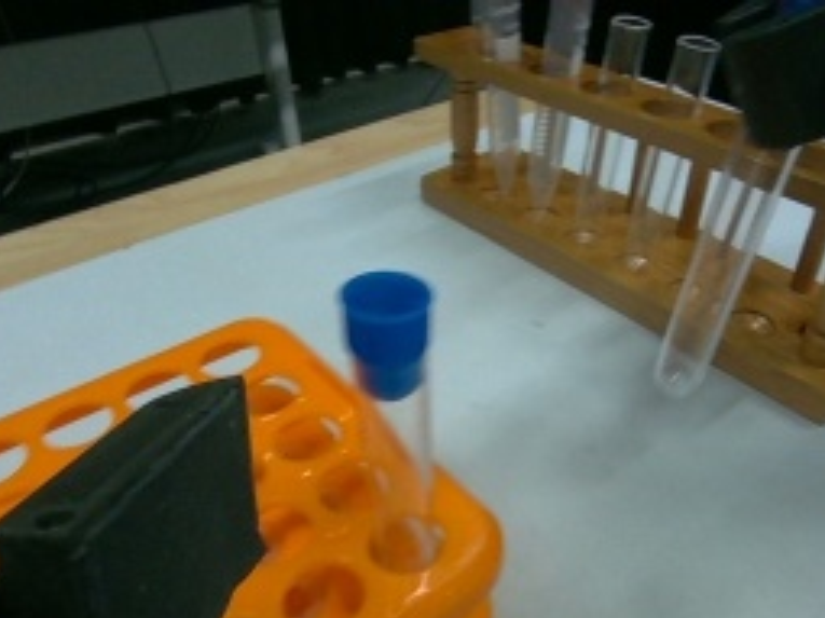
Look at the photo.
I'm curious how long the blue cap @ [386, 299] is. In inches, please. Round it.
About 1 inch.

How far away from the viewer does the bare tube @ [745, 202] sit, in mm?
About 150 millimeters from the camera.

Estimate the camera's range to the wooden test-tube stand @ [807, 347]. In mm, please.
Its depth is about 266 millimeters.

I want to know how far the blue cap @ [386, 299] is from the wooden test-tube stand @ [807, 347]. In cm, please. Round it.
20 centimeters

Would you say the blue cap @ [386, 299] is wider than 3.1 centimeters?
No.

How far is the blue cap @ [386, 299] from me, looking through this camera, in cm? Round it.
Looks like 12 centimeters.

